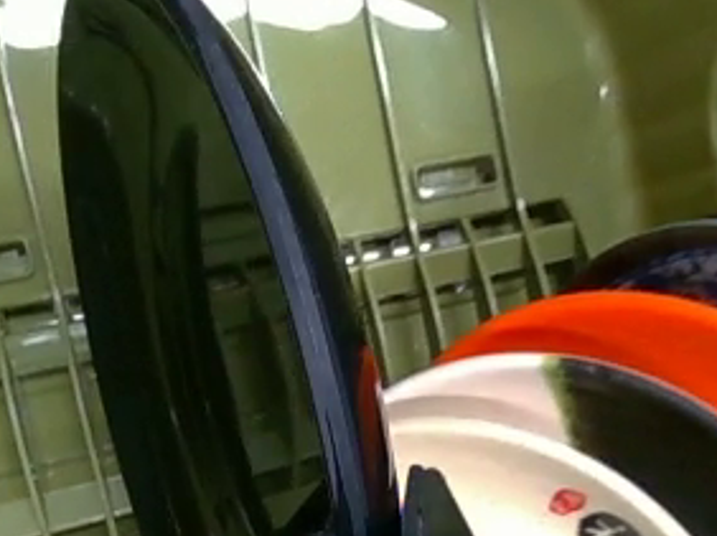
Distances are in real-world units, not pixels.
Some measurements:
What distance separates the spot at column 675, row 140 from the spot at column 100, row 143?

15.8 centimeters

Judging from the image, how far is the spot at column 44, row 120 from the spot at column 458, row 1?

11.7 centimeters

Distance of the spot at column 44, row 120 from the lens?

26.7 centimeters

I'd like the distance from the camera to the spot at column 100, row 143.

19.5 centimeters

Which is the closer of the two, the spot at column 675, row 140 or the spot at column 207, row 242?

the spot at column 207, row 242

